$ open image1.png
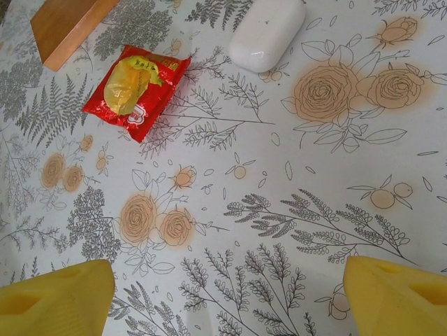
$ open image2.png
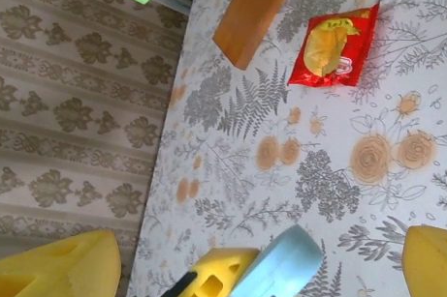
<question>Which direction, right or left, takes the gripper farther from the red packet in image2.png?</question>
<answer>Left.</answer>
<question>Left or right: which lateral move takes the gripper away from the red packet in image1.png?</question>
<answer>Right.</answer>
